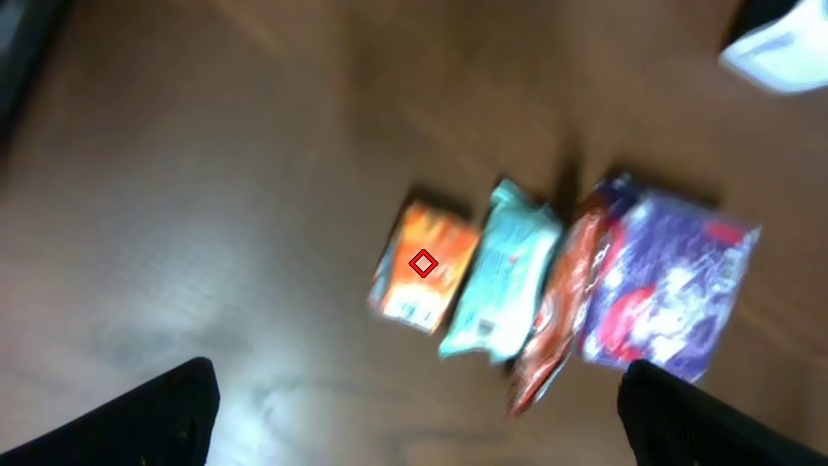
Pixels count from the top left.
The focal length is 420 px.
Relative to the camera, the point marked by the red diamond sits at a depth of 277 millimetres.
